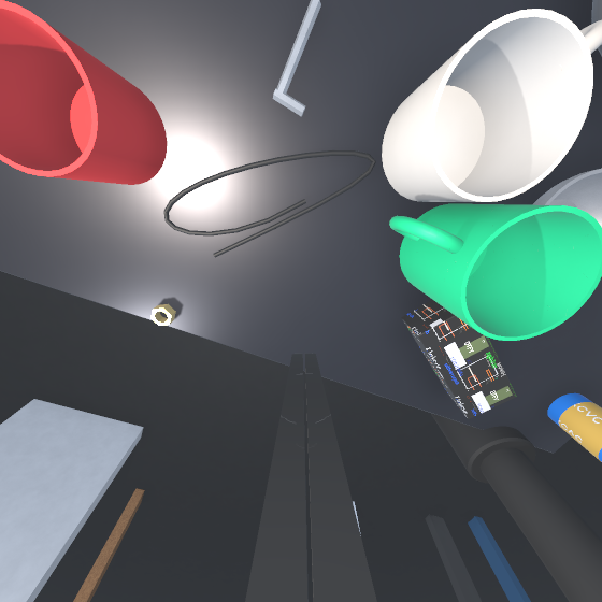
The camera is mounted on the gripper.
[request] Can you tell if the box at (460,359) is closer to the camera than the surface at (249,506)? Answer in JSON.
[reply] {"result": true}
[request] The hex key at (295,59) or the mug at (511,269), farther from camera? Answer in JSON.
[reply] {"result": "mug"}
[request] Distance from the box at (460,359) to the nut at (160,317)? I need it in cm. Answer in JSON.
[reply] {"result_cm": 30.7}
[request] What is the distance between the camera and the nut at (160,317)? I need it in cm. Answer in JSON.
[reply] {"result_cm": 26.0}
